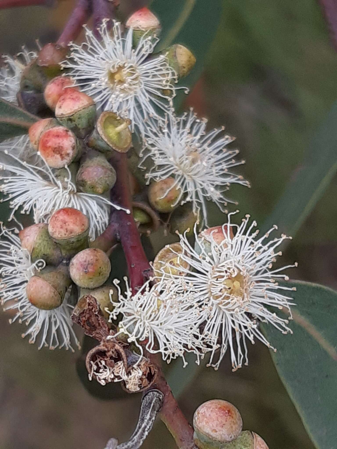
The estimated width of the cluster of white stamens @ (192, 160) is 1.6 centimetres.
